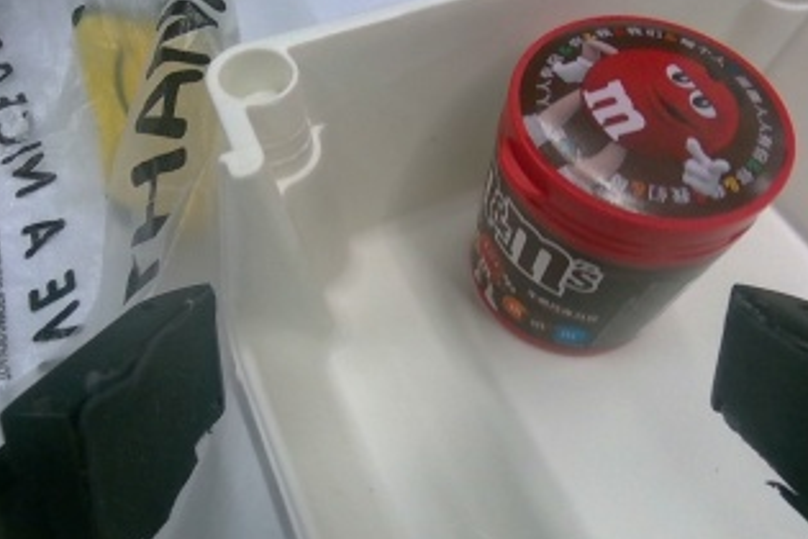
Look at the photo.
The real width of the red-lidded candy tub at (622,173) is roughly 2.4 in.
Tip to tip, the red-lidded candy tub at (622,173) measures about 3.6 in.
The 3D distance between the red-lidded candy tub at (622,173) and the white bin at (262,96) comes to 3.0 in.
